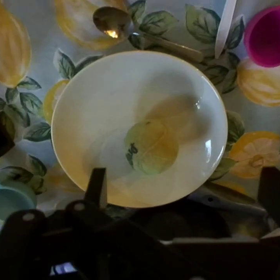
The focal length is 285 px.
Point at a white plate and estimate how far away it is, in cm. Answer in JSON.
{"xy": [97, 93], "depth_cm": 34.1}
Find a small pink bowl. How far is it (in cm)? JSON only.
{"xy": [275, 36], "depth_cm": 30.5}
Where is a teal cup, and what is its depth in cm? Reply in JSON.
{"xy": [10, 202], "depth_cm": 40.9}
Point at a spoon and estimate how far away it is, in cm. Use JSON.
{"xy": [112, 22], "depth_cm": 29.7}
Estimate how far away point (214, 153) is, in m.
0.363
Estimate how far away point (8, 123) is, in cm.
37.7
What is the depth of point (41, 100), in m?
0.360
